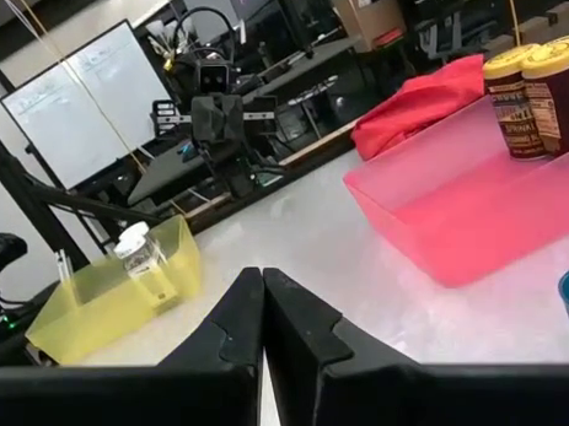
<question>The yellow-lidded jar located at 505,86: offset from the fingertips, in the hand frame? Tell me briefly.</question>
<answer>You'd move 10.4 in to the right, 1.5 in up and 12.4 in forward.</answer>
